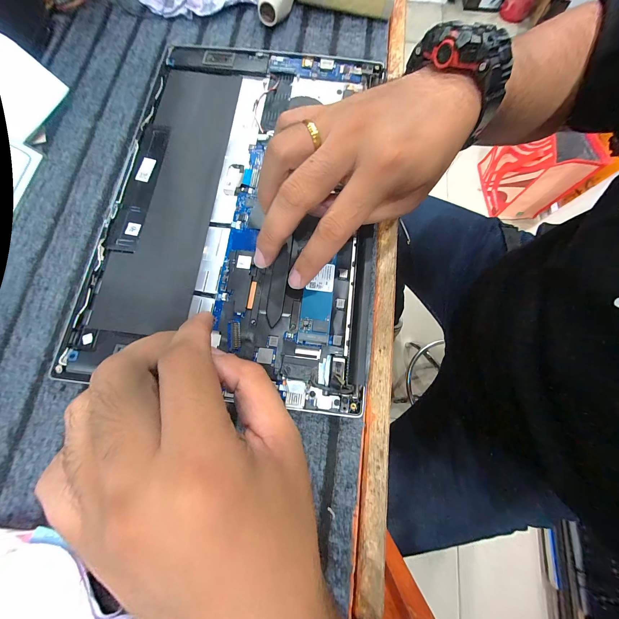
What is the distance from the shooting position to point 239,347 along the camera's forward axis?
18.4 centimetres

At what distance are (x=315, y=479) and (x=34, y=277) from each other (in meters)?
0.265

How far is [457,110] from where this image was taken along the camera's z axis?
16.0 centimetres

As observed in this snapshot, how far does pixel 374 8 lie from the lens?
0.915 feet

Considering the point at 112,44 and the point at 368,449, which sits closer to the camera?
the point at 368,449

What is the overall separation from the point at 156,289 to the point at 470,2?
231.8cm

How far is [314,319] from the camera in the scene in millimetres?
190

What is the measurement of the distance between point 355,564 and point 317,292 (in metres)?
0.177

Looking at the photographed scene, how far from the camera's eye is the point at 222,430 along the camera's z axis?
9.0 cm

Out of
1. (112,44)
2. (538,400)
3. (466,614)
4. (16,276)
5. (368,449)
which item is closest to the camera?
(368,449)

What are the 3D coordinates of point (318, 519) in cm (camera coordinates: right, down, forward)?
(0.6, 13.5, 17.0)

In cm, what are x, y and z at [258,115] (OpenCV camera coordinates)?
(-4.5, -17.0, 23.1)

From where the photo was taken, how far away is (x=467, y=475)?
366 mm

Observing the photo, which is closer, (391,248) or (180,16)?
(391,248)

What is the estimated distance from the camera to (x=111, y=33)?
0.279 m

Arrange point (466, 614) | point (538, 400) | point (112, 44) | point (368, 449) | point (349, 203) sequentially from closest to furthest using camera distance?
1. point (349, 203)
2. point (368, 449)
3. point (112, 44)
4. point (538, 400)
5. point (466, 614)

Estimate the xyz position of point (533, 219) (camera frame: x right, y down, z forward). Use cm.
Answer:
(93.4, -37.3, 109.8)

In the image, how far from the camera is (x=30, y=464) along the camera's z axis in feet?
0.578

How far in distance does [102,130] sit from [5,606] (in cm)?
34.9

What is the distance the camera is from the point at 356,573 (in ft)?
0.546

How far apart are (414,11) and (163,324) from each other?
232.0 cm

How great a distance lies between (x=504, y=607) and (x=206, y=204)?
4.597 ft

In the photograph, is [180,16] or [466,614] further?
[466,614]
